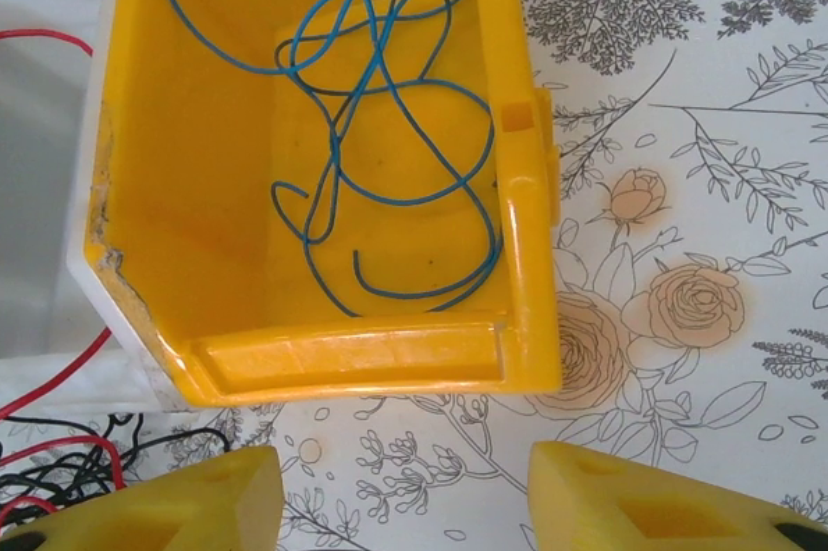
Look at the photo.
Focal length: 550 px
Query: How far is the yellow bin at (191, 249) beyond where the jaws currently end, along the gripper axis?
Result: 3.6in
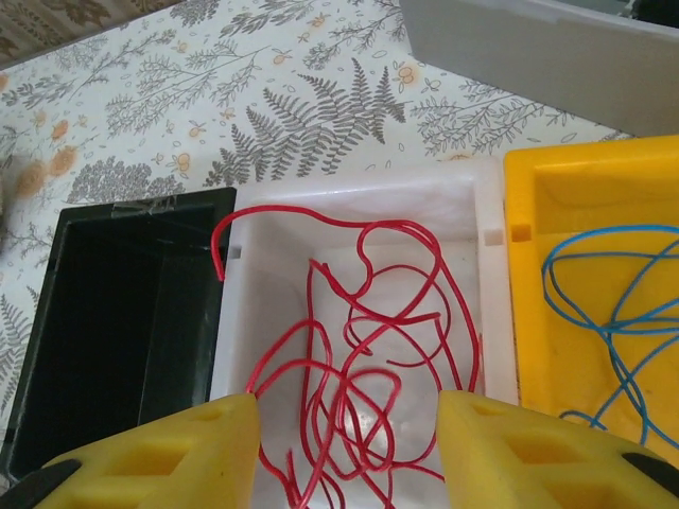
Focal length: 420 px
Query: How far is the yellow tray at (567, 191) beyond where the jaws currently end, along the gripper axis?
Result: 3.5in
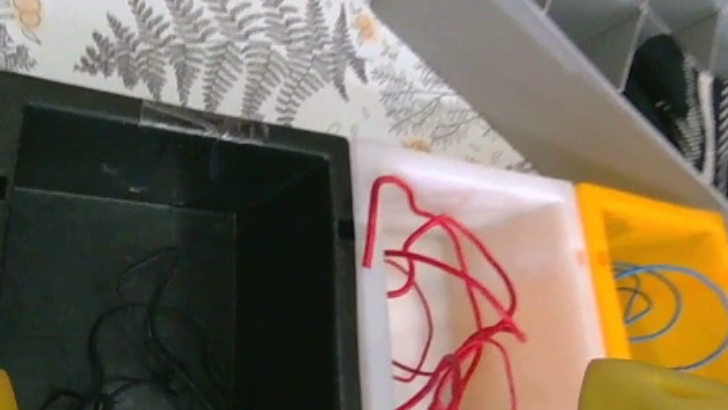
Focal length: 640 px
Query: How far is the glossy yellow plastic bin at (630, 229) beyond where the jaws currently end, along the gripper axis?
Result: 7.7in
